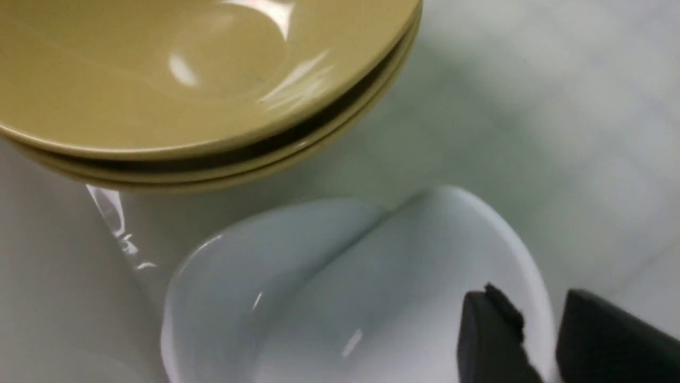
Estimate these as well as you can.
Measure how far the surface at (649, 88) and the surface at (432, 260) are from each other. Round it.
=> 20 centimetres
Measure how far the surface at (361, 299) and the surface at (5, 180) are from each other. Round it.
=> 24 centimetres
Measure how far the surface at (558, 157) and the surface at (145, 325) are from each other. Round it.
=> 27 centimetres
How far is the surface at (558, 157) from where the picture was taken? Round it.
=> 31 centimetres
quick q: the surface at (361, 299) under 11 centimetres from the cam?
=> nope
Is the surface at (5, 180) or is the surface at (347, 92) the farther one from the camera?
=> the surface at (5, 180)
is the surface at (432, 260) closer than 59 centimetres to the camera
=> yep
